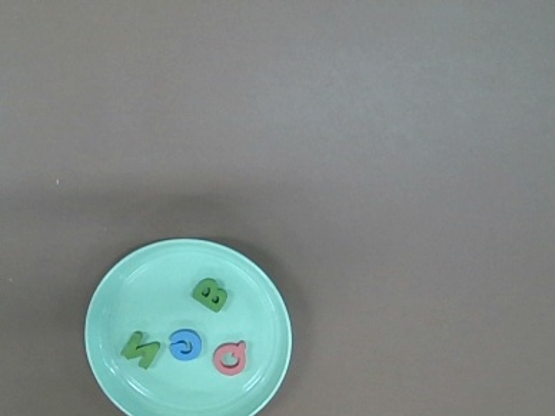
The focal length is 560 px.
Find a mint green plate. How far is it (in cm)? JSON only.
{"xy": [199, 380], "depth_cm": 55.9}
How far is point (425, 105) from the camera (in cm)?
50.4
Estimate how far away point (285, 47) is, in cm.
49.8
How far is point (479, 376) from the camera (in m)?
0.554
